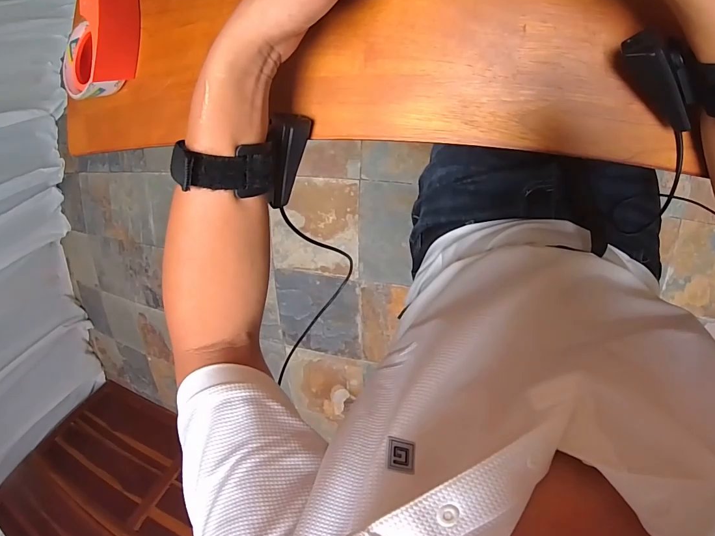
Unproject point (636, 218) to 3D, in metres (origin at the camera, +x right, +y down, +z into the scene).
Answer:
(0.353, -0.063, 0.415)

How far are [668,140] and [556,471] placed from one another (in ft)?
0.780

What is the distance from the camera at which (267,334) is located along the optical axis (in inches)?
57.67

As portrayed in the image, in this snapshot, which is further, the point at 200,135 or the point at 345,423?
the point at 345,423

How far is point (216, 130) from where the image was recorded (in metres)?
0.223

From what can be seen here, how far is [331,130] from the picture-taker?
301 mm

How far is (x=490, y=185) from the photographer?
44.3cm

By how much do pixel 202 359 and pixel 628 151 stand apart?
34.1 cm

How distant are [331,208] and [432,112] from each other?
926 mm

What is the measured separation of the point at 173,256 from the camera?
25.6 cm

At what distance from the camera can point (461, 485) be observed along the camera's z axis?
0.157 metres

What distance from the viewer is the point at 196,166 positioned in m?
0.228

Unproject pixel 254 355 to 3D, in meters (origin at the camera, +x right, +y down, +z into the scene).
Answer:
(-0.082, 0.067, 0.299)

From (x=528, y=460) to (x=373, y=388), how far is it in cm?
13.1

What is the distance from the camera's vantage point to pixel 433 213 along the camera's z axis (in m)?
0.498

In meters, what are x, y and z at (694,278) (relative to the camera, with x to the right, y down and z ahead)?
(0.987, 0.042, 0.868)

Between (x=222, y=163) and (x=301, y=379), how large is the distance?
53.49 inches

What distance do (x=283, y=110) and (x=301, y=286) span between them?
1.059m

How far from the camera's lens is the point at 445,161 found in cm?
50.4
